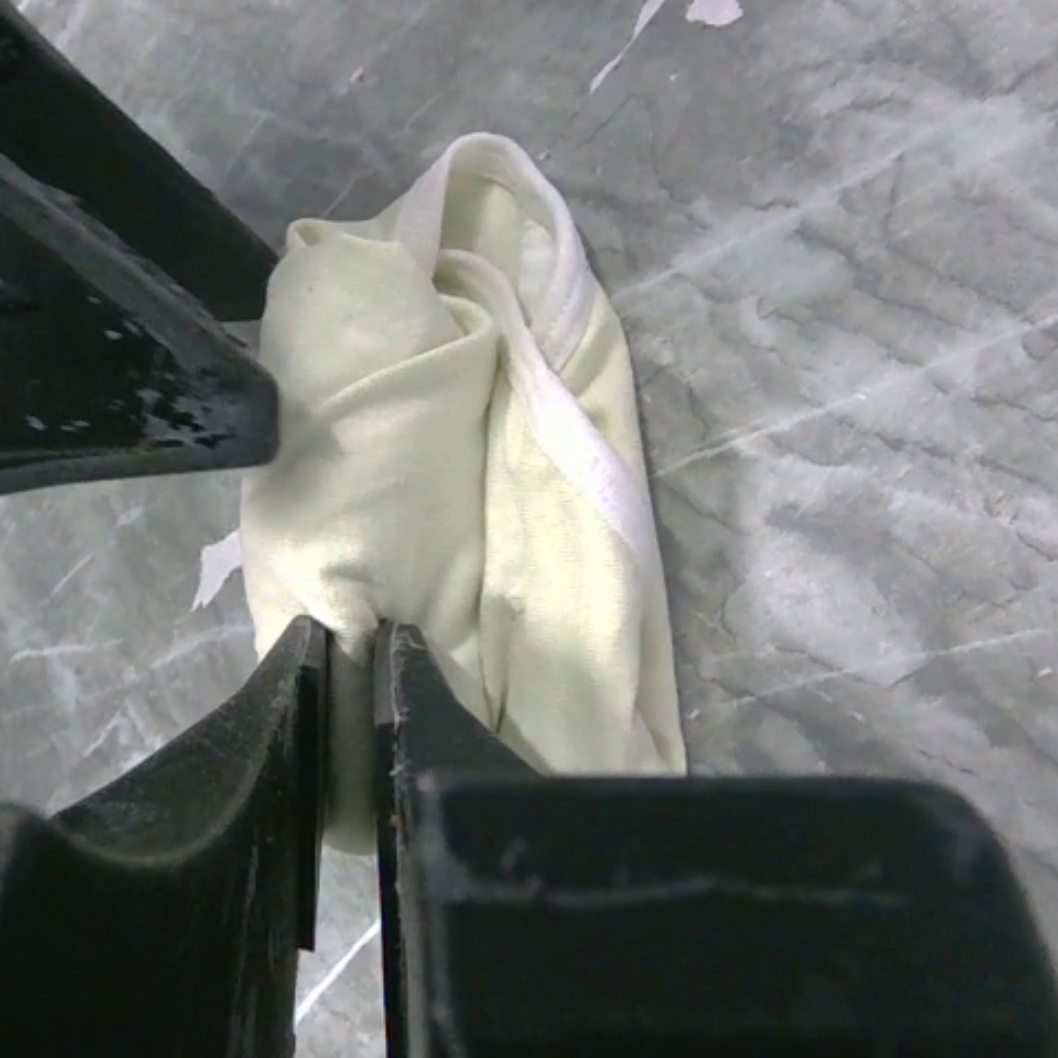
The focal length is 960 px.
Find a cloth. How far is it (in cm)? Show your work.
Location: (444, 508)
Endpoints: (240, 519), (643, 458)
Size in the image = sqrt((643 - 240)^2 + (519 - 458)^2) = 408 px
True size ≈ 6.2 cm
Depth = focal length * true size / size in the image = 960 * 6.2 / 408 = 14.6 cm
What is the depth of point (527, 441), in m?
0.14
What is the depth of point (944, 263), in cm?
12.2
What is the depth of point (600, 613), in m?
0.13
